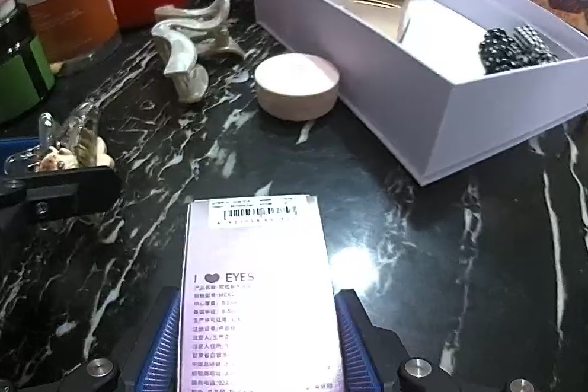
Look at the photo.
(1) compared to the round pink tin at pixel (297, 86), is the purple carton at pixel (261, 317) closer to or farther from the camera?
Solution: closer
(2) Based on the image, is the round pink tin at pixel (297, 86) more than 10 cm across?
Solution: no
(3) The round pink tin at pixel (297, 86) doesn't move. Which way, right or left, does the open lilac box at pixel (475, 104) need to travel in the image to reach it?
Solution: left
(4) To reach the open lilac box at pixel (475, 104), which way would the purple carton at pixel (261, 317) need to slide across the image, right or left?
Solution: right
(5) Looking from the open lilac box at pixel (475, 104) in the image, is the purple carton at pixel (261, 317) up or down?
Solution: down
